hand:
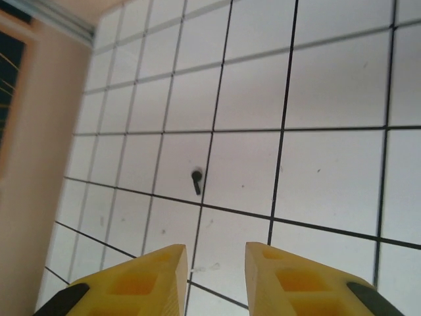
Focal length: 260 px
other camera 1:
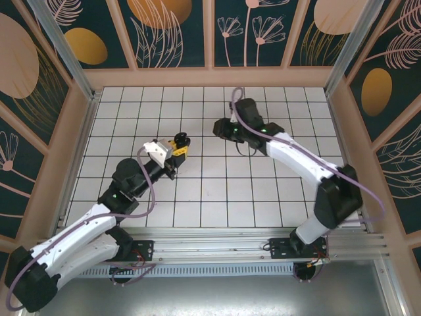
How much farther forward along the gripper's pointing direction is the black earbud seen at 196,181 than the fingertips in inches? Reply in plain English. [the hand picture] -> 9.1 inches along the approach axis.
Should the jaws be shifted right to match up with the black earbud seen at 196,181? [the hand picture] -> no
